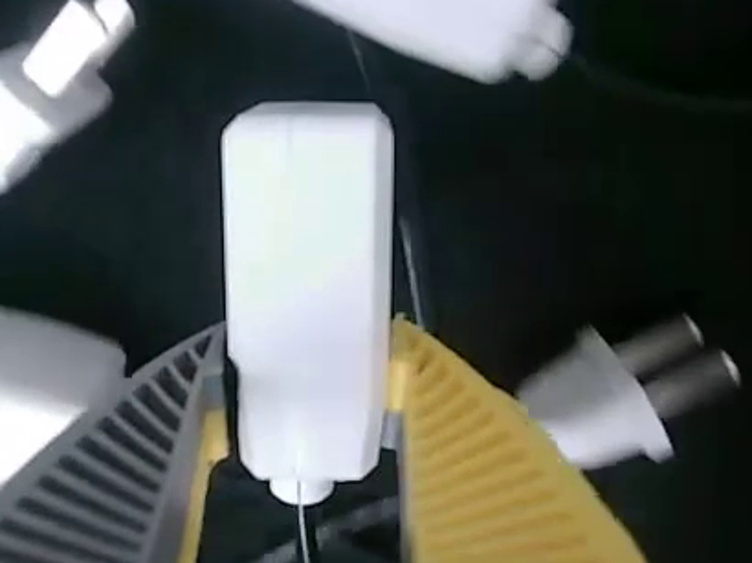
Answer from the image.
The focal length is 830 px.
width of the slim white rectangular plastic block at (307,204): 2.3 cm
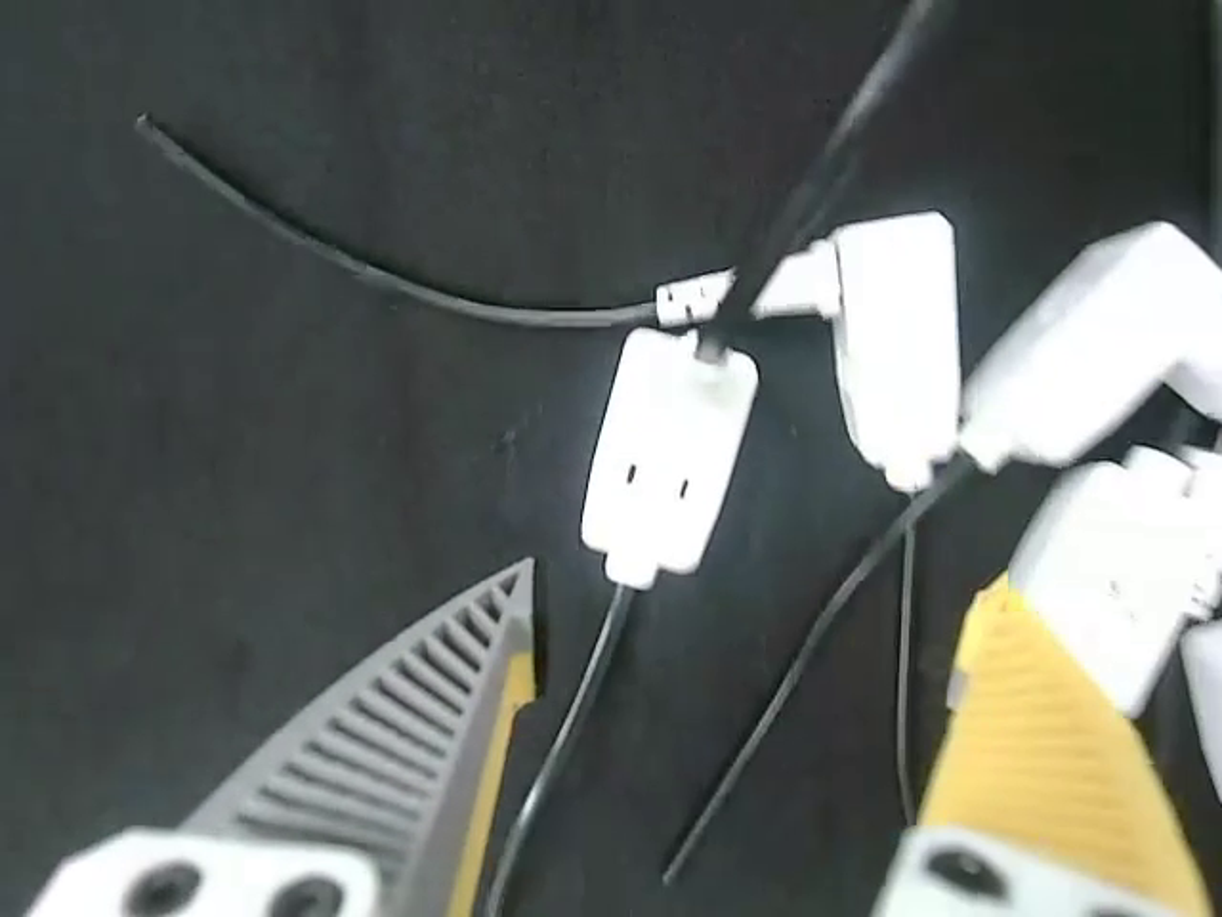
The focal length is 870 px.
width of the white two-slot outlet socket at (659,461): 2.9 cm
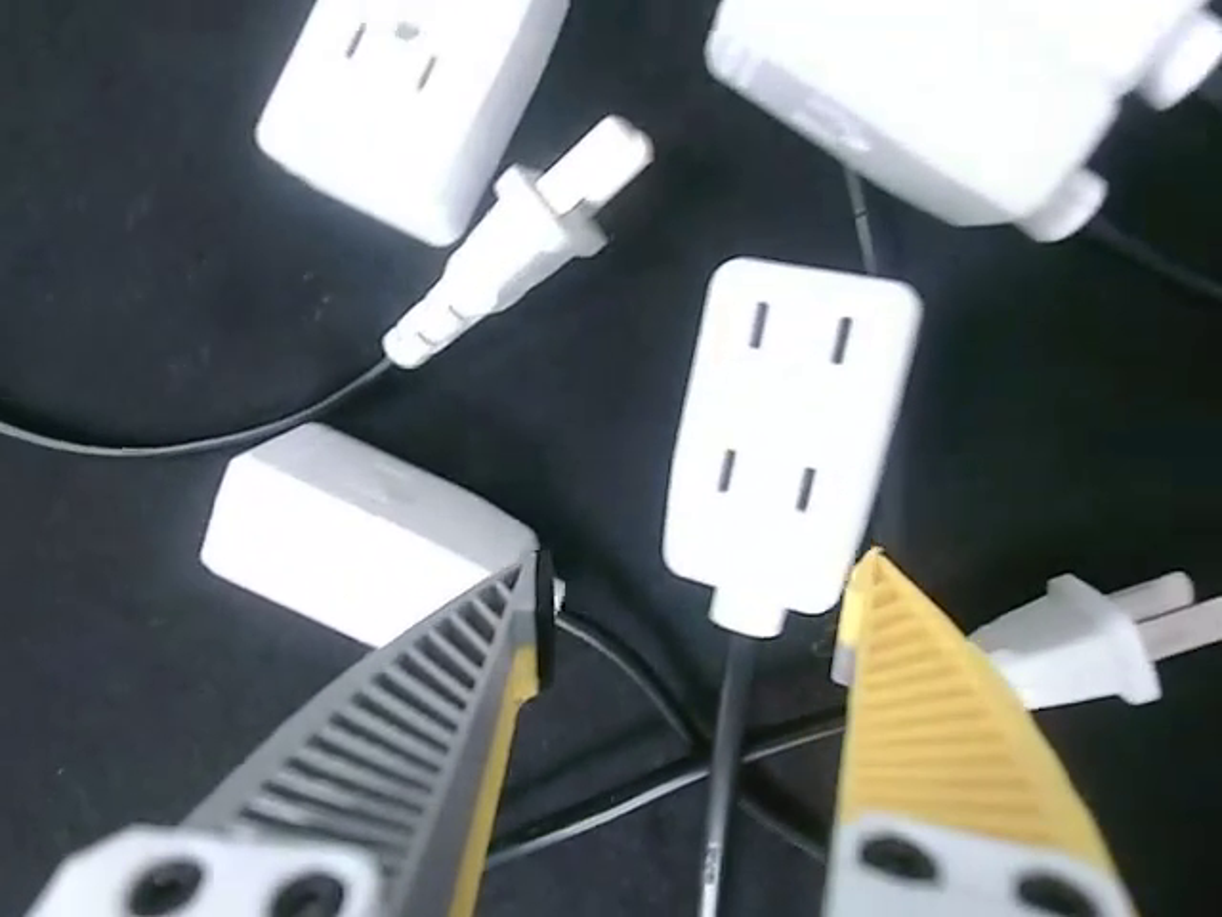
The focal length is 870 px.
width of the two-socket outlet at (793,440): 3.0 cm
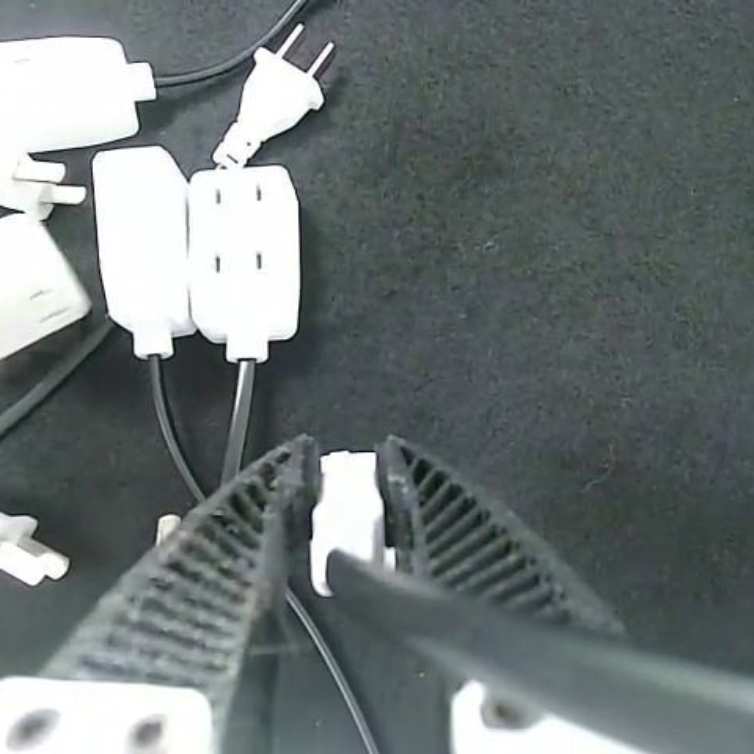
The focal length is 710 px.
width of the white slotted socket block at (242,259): 3.1 cm
